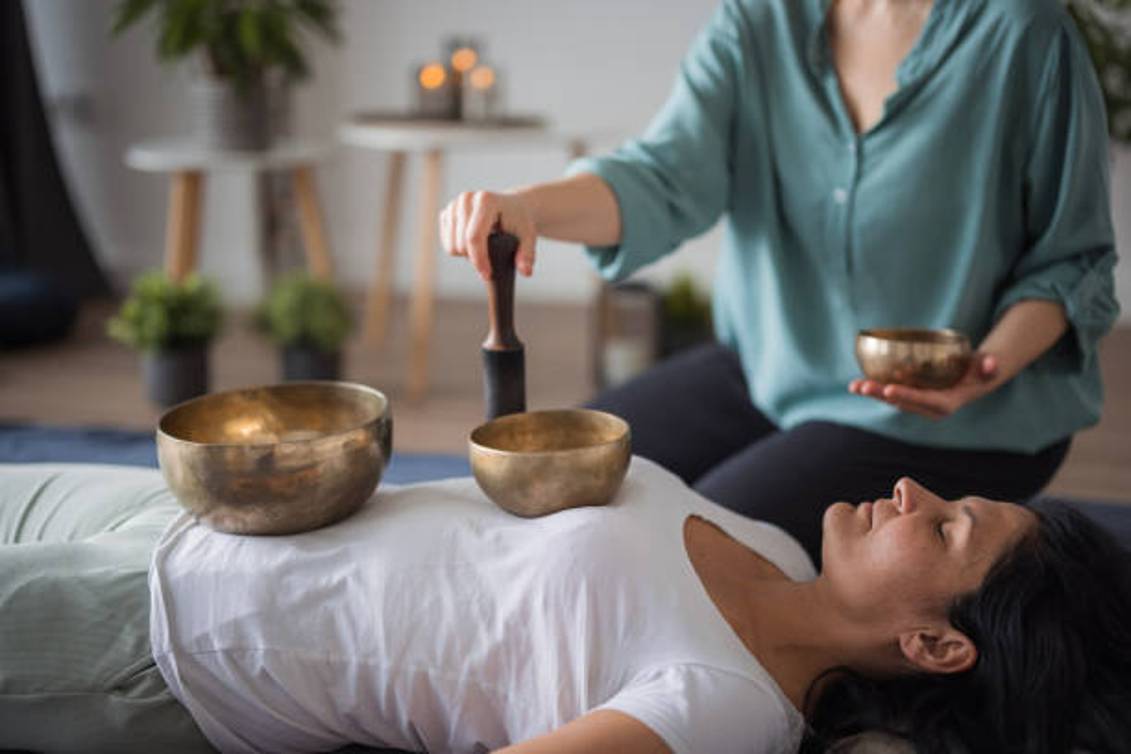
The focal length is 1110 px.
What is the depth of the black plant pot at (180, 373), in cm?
323.2
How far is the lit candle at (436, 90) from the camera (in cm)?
346.5
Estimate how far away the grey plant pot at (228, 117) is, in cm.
349.4
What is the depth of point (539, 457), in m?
1.149
